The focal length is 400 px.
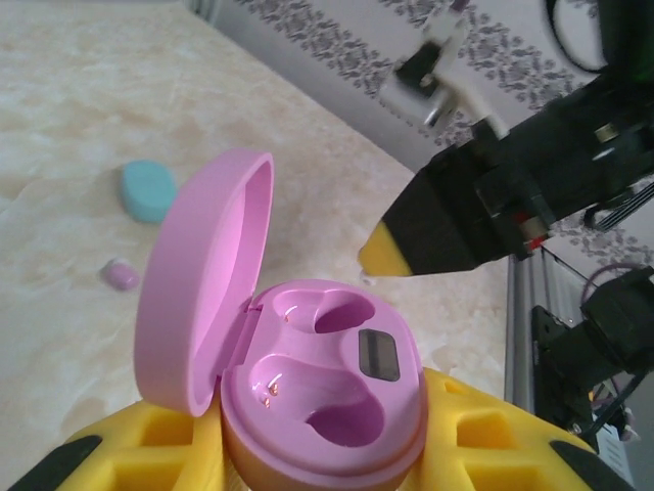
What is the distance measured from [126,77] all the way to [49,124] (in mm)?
141

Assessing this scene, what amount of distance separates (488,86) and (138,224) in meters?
0.577

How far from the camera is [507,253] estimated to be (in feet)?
0.665

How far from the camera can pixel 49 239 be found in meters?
0.287

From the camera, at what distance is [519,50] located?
60.4 cm

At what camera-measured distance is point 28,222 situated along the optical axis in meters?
0.288

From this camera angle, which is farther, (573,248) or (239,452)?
(573,248)

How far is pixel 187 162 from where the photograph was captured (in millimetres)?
419

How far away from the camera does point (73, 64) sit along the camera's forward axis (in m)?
0.438

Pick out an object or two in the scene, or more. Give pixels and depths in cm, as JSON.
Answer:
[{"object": "pink case", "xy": [318, 394], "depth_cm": 7.8}]

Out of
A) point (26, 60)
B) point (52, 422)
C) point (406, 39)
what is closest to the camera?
point (52, 422)

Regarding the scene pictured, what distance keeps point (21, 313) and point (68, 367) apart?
0.153 ft

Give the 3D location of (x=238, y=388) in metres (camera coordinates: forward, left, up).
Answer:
(0.071, 0.014, -0.024)

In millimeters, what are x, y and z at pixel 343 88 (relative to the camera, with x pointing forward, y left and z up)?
(736, -43, 294)

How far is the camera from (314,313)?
0.338ft

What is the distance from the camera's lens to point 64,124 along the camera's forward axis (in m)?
0.371

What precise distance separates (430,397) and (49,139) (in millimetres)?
397

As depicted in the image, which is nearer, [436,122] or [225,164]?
[225,164]
